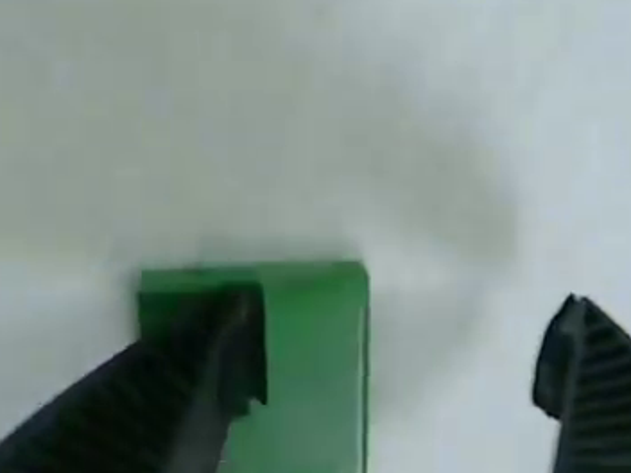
* **range to the green square at (312, 364):** 13.3 centimetres
* **point (135, 25) vs point (612, 267) nearer camera:** point (135, 25)
* **point (570, 9) depth:** 12.2 centimetres
